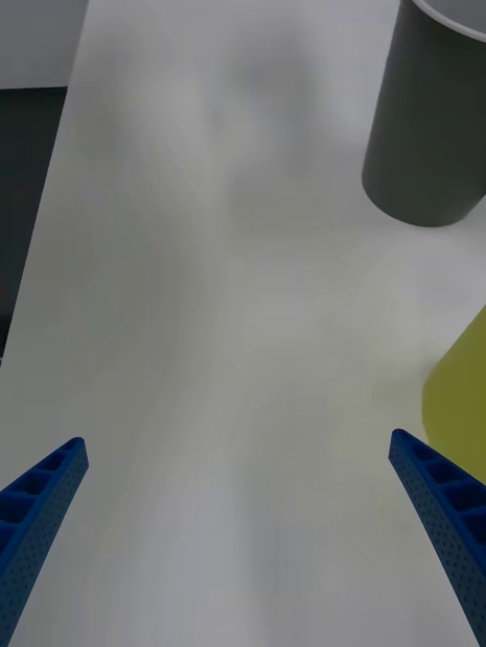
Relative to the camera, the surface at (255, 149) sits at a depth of 61.3 cm.
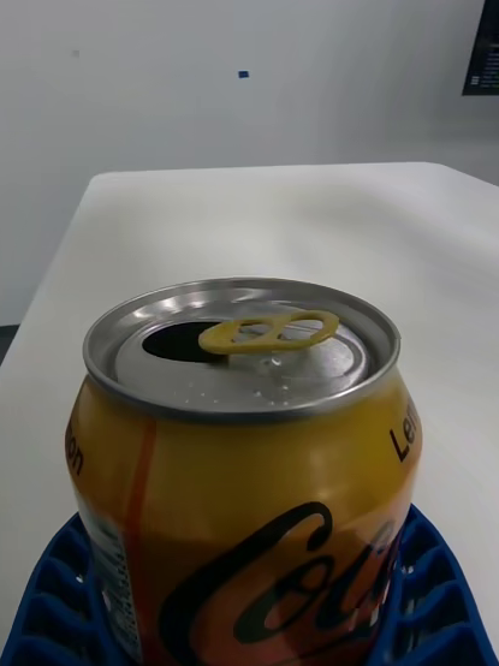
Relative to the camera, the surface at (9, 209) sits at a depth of 167.5 cm.
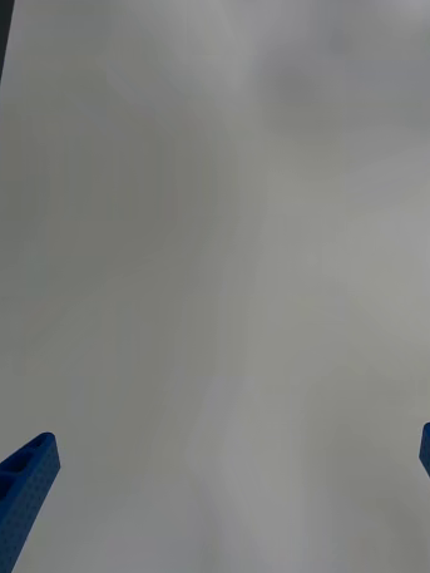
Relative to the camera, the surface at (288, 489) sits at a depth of 33.1 cm.
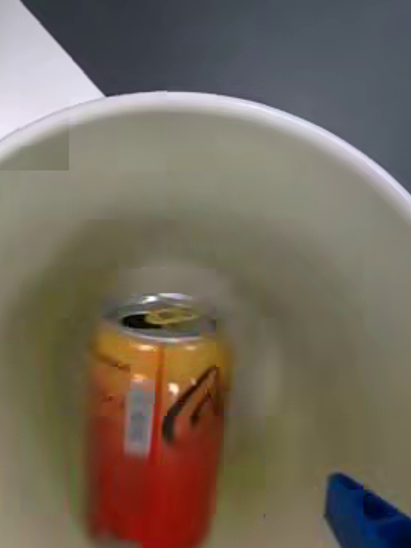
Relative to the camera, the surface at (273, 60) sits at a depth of 101.1 cm.
